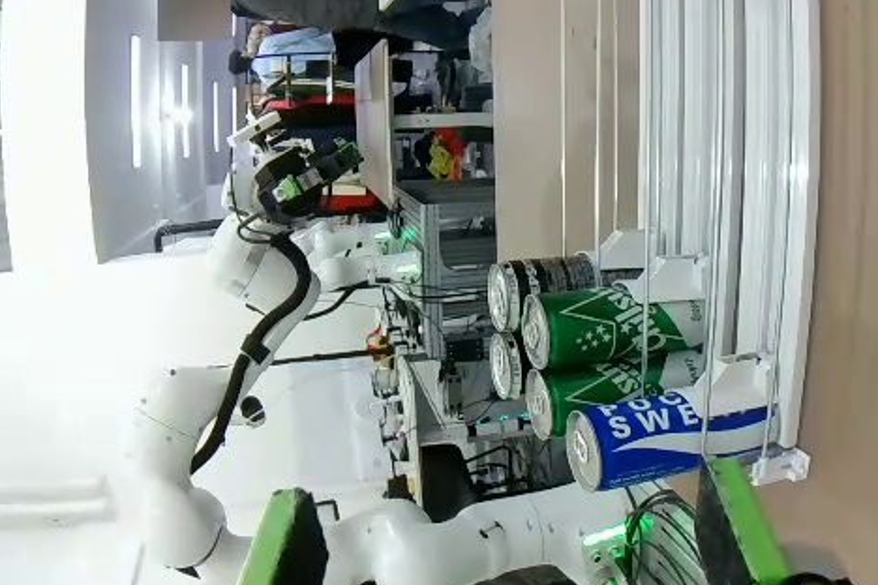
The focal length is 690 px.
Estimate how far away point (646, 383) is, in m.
0.481
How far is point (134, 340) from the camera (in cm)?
376.5
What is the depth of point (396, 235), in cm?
296.1
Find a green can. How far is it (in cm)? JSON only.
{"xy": [601, 323], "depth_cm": 46.6}
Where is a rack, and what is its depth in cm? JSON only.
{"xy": [693, 115], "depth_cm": 49.1}
